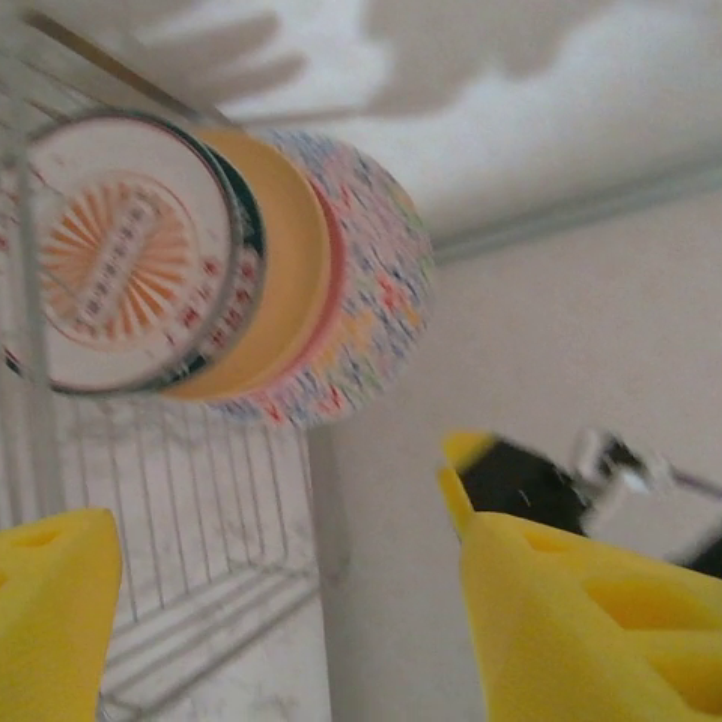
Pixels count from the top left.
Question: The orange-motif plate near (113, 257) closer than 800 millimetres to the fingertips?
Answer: Yes

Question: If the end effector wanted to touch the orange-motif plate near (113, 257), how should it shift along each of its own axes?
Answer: Left: 114 millimetres, then down: 54 millimetres, then forward: 282 millimetres

